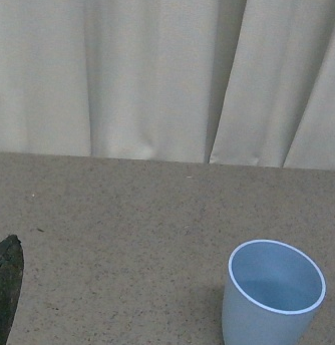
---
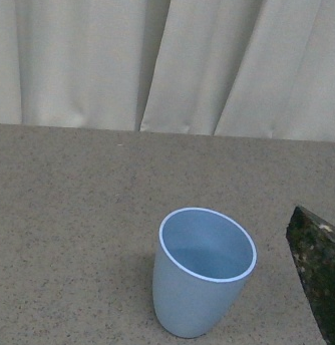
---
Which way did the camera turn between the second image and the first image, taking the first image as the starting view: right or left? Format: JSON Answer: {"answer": "right"}
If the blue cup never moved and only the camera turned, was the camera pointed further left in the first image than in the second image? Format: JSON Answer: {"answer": "yes"}
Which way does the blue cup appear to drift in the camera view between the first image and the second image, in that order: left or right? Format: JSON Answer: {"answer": "left"}
